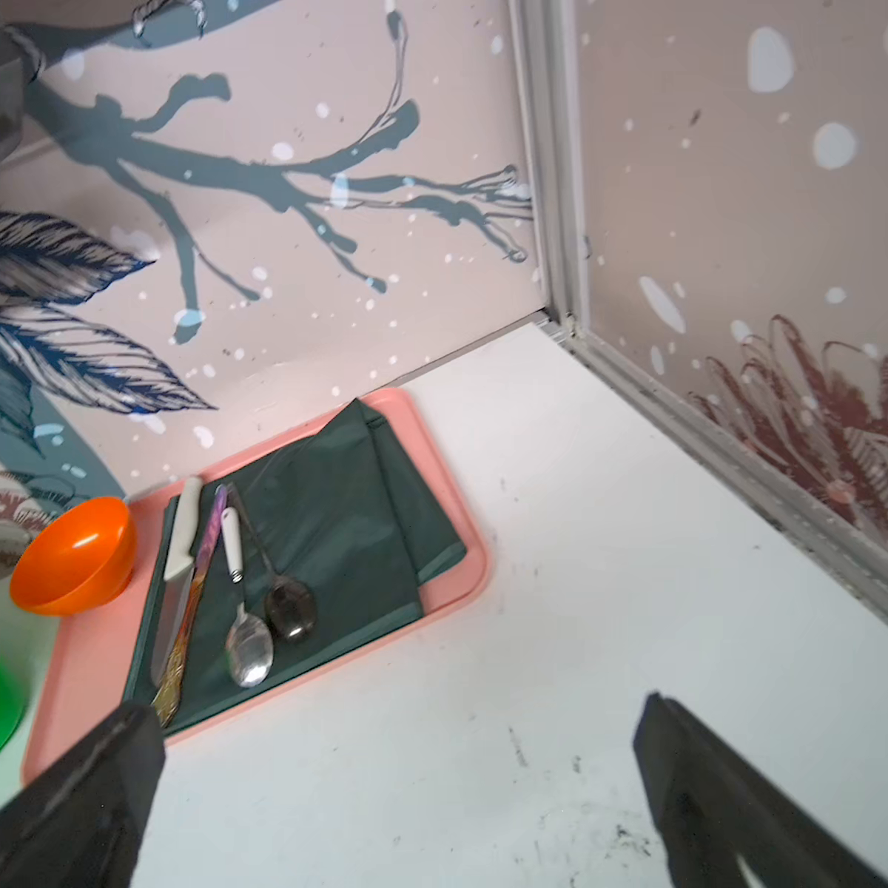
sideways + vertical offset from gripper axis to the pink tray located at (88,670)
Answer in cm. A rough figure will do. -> 26 centimeters left / 27 centimeters down
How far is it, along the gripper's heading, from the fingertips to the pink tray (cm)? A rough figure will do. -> 23 centimeters
